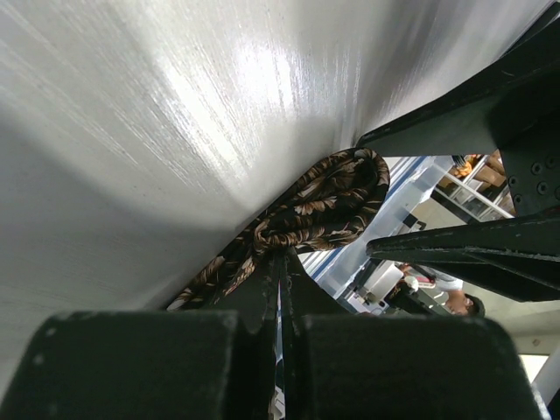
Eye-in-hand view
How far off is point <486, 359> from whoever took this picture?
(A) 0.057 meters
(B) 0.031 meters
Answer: B
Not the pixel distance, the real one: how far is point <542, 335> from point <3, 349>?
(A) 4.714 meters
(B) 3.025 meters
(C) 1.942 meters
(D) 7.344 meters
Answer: A
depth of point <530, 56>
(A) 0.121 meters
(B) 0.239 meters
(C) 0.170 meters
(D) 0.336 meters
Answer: A
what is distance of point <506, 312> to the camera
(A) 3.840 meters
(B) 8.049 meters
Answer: A
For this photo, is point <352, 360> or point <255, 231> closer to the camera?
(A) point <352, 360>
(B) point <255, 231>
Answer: A
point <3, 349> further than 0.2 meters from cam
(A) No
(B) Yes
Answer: A
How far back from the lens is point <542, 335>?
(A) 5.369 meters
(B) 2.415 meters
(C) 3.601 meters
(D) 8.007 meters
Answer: C
